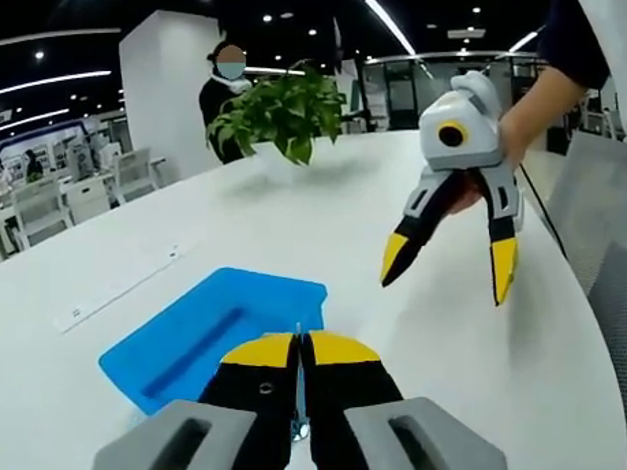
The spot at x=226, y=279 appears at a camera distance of 0.286 m.
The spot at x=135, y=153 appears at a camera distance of 2.363 m.
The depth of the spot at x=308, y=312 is 0.222 m.
